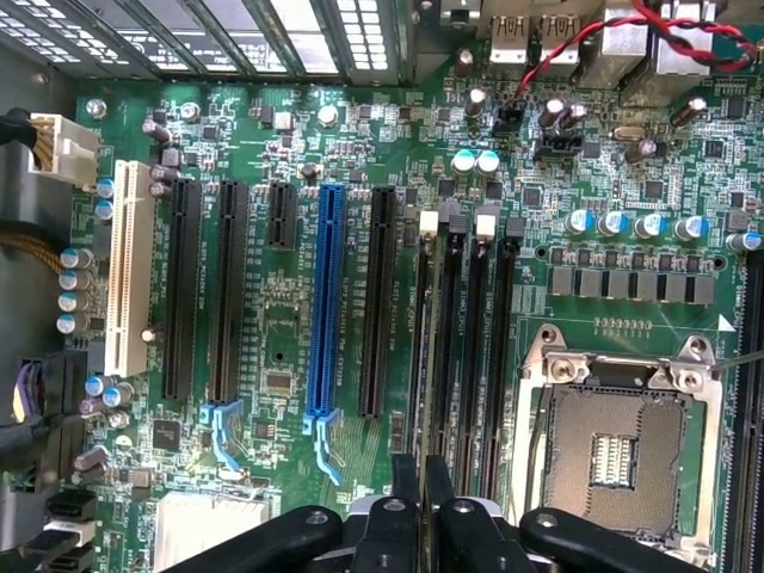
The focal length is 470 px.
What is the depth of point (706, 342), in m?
0.180
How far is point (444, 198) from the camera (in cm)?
18.9
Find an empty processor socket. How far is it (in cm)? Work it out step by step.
Location: (615, 448)
Opposite edges: (546, 448), (675, 465)
Apparent span = sqrt((675 - 546)**2 + (465 - 448)**2) = 130 px
Actual span ~ 5.0 cm
Distance = focal length * actual span / apparent span = 470 * 5.0 / 130 = 18.1 cm
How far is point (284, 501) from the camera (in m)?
0.196
